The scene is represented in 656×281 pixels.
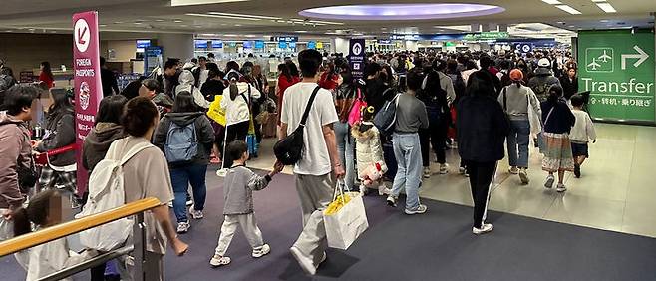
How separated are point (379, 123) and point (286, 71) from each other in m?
3.63

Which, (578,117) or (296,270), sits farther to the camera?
(578,117)

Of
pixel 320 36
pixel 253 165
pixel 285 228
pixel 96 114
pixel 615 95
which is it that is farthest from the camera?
pixel 320 36

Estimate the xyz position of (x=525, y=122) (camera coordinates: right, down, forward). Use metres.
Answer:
(2.57, -0.24, 6.83)

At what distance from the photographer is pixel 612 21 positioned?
43.2 ft

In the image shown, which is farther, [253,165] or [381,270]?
[253,165]

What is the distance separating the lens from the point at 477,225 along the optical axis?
4.99 meters

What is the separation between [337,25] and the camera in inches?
569

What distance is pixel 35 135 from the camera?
6.15 meters

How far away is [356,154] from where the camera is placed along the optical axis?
6.35 m

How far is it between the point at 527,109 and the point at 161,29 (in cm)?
1296

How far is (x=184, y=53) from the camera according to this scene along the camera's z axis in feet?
66.4

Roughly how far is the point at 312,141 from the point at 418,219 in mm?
1929

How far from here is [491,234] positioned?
4.94 meters

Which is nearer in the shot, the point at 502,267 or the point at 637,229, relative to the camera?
the point at 502,267

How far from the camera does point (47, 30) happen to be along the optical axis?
55.7 ft

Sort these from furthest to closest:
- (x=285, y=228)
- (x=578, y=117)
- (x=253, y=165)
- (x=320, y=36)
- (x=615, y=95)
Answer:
1. (x=320, y=36)
2. (x=615, y=95)
3. (x=253, y=165)
4. (x=578, y=117)
5. (x=285, y=228)

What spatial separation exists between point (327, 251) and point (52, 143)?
2.50 metres

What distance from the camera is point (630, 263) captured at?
420 cm

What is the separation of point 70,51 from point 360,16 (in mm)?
13912

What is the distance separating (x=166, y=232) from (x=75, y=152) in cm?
215

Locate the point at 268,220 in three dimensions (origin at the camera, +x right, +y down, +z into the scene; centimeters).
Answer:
(-61, 82, 540)

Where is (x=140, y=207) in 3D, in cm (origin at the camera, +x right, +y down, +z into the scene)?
(-84, 30, 234)
